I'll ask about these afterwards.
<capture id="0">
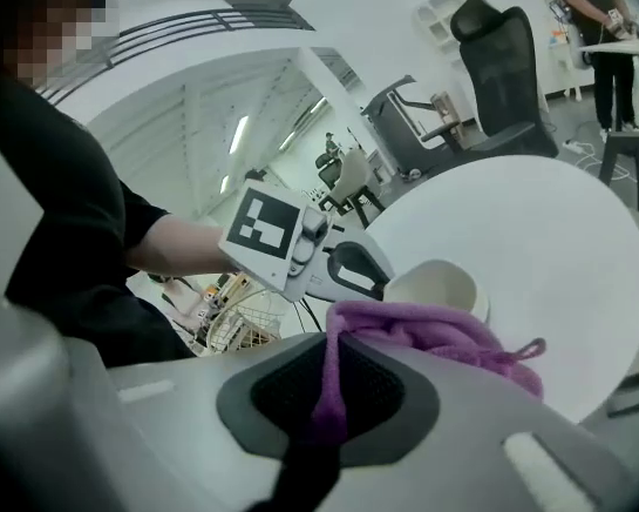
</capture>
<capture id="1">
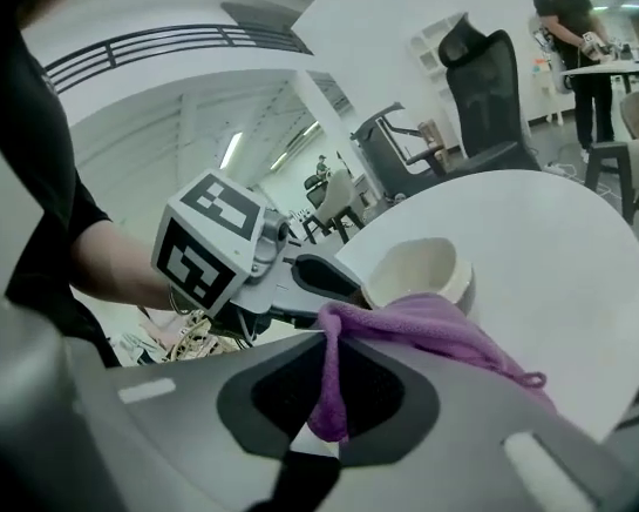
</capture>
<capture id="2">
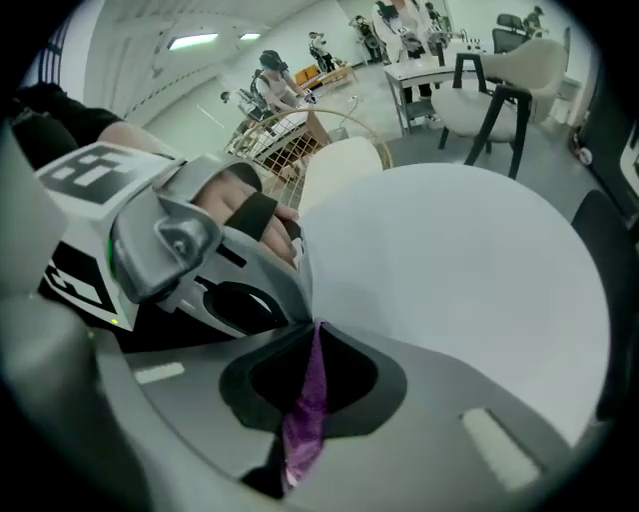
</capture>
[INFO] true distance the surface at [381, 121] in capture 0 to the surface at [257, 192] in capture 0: 2.186 m.
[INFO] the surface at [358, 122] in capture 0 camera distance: 2.119 m.
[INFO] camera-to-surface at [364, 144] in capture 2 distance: 0.503 m.
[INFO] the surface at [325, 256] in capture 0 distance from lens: 0.186 m.
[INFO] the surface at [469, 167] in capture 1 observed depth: 0.378 m.
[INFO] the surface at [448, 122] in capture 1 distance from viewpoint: 1.922 m.
